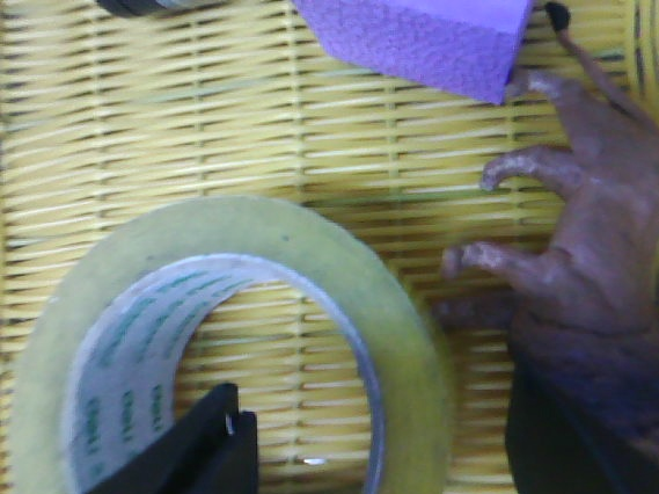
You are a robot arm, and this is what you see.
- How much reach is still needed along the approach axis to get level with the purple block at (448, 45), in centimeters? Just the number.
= 5.9
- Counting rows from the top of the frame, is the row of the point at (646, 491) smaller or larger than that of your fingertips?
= larger
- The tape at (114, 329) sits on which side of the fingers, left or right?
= left
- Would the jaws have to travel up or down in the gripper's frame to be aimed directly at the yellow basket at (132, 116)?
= up
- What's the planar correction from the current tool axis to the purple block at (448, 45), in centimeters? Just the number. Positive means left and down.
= -1.7, -7.2
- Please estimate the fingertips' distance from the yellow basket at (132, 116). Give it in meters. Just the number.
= 0.148
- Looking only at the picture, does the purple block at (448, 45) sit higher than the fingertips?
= yes
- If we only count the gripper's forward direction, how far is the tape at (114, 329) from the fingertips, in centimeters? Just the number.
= 3.2
